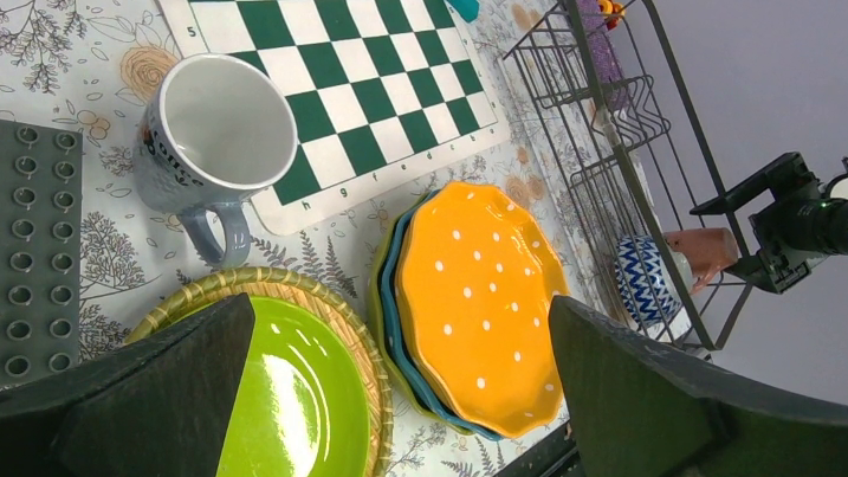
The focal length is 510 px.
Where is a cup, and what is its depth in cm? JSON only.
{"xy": [215, 144], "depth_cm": 30.6}
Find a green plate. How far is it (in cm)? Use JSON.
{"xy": [289, 476], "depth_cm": 29.4}
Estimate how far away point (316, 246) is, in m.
0.360
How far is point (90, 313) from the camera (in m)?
0.258
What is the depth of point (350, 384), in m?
0.322
